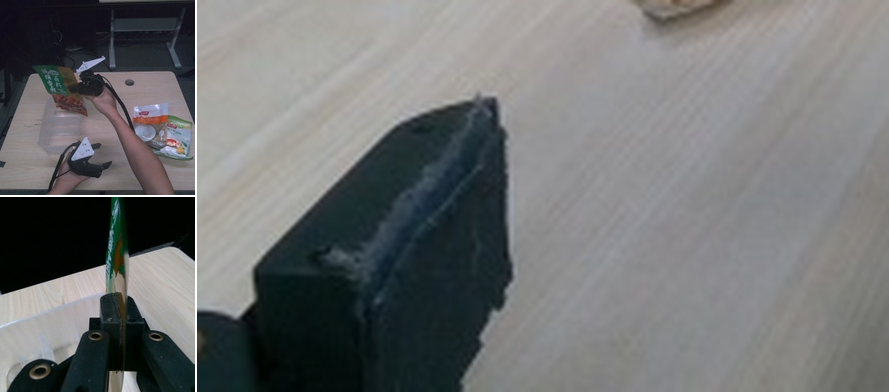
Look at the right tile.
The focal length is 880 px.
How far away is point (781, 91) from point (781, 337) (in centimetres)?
6.7

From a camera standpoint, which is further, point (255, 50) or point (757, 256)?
point (255, 50)

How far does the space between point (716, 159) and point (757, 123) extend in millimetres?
15

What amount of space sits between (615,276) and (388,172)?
10.5cm

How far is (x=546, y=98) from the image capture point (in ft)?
0.71

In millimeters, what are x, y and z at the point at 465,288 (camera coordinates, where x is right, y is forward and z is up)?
(-7, 90, -9)

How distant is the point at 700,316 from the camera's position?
176 millimetres

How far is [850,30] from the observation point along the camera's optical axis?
0.721 ft

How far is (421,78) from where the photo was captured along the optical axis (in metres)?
0.23

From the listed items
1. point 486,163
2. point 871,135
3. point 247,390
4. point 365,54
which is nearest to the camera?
point 247,390

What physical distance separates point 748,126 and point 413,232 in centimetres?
14.0

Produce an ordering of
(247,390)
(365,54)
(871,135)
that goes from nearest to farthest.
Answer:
(247,390) → (871,135) → (365,54)

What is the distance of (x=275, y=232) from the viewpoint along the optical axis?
0.20m

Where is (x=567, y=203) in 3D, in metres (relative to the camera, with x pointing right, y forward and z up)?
(0.006, 0.197, -0.002)

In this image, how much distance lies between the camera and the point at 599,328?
178mm

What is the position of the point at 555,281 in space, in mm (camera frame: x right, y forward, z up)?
(3, 186, -17)

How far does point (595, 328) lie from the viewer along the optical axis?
17.8 cm

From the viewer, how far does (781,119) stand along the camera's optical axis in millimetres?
204

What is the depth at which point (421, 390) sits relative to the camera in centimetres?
8.2

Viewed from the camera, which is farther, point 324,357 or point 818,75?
point 818,75

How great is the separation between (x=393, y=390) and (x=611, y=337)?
4.11 inches

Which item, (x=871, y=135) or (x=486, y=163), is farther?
(x=871, y=135)
